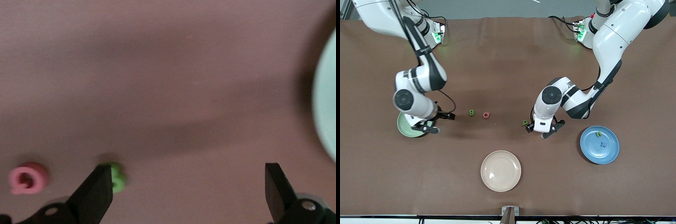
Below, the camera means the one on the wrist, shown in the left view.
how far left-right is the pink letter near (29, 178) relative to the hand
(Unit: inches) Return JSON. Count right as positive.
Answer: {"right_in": -6.7}
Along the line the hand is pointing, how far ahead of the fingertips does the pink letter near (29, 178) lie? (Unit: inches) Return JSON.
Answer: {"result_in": 3.9}
